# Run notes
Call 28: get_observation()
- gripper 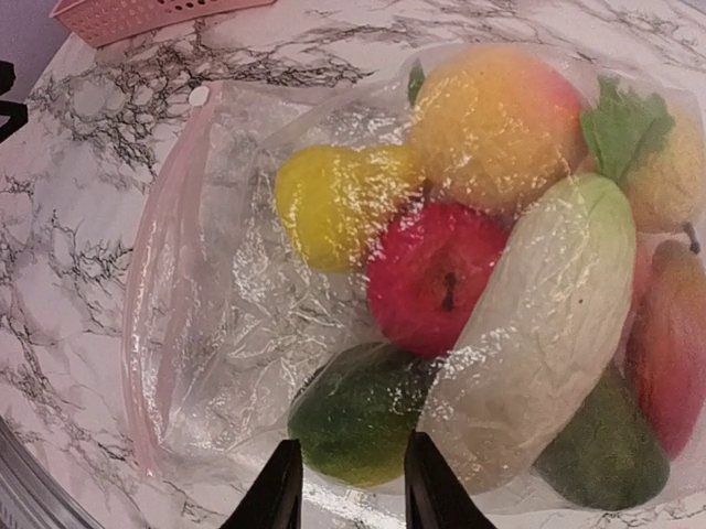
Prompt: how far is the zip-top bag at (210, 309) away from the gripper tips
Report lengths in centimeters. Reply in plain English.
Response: Roughly 17.8 cm.

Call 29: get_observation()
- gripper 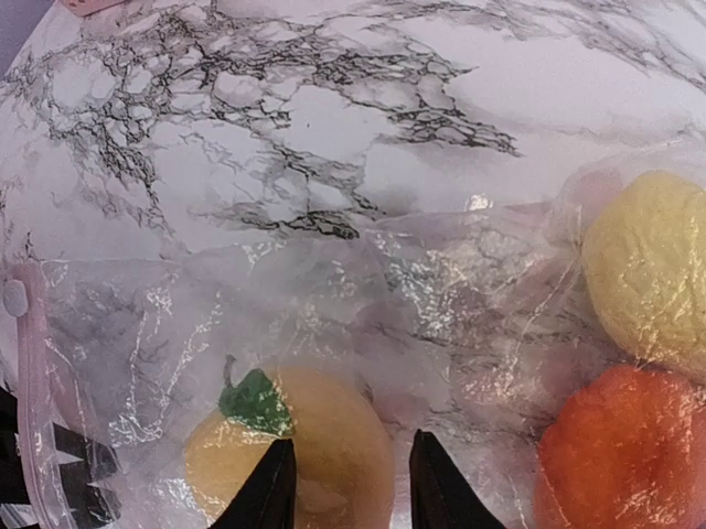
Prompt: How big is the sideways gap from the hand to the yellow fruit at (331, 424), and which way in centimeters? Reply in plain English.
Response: 0.6 cm left, more or less.

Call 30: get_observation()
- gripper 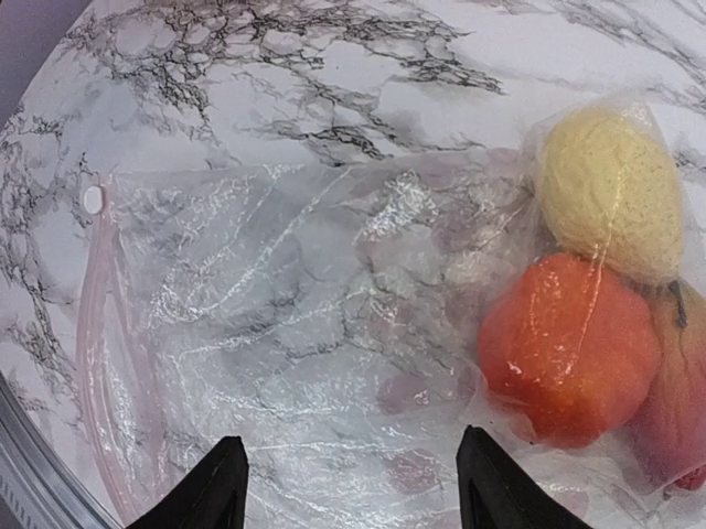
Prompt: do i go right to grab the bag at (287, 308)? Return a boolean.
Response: false

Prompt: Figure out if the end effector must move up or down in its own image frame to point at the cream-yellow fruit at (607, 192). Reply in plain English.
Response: It has to go up to point at the cream-yellow fruit at (607, 192).

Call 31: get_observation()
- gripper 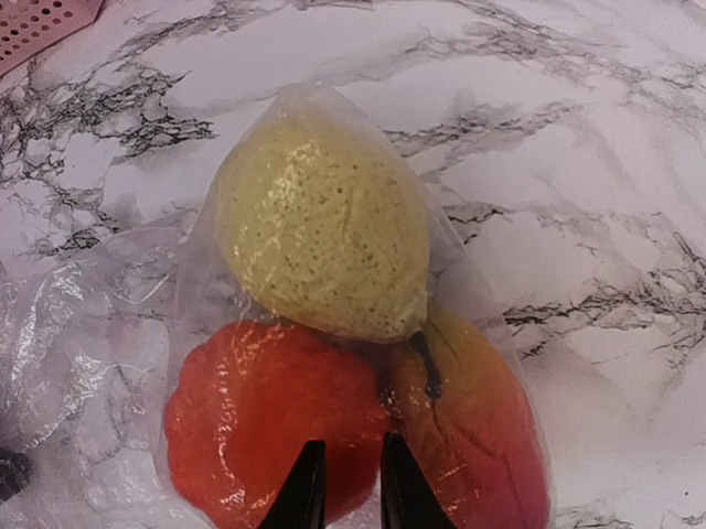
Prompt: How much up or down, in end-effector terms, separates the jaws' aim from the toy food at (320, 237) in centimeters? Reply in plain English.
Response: Approximately 4.4 cm up.

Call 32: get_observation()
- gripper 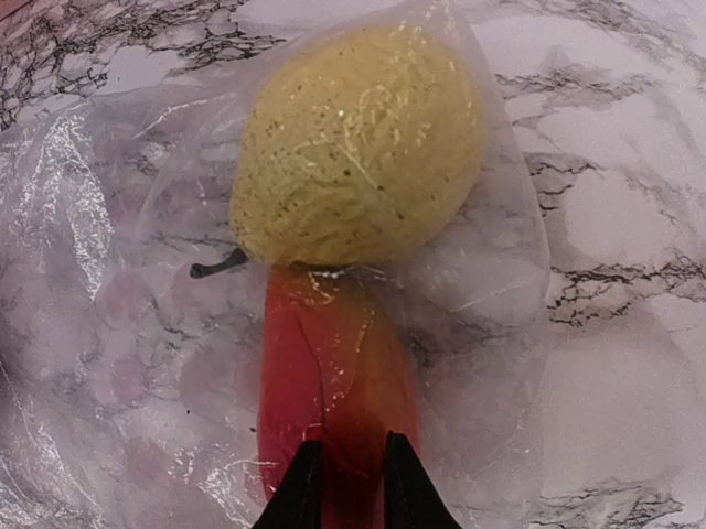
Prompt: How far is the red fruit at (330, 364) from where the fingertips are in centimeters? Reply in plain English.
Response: Close to 2.5 cm.

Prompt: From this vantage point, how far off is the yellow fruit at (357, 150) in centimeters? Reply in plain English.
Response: It's 9.5 cm away.

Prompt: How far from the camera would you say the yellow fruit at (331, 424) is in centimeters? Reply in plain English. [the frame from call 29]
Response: About 10.3 cm from the camera.

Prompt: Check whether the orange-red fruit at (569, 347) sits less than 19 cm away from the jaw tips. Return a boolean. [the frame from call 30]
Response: true

